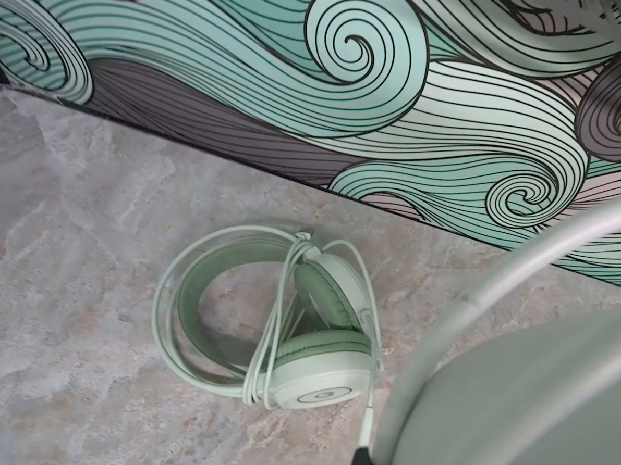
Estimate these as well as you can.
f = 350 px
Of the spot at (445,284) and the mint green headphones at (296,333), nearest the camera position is the mint green headphones at (296,333).
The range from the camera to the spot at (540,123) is 38.8 centimeters.
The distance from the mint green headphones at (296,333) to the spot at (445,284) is 24.7 centimeters.
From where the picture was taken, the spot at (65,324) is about 39.3 centimeters away.
